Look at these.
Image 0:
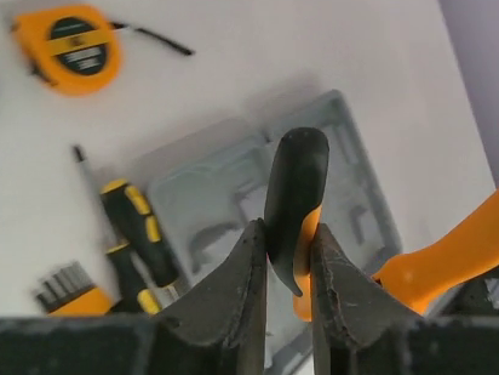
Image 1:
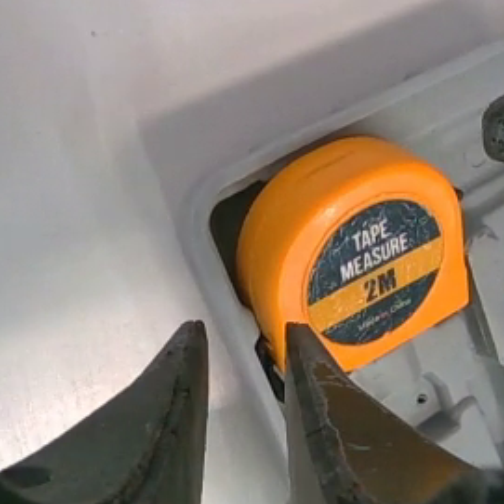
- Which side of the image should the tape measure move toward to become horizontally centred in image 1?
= left
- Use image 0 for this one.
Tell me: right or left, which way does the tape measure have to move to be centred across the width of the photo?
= right
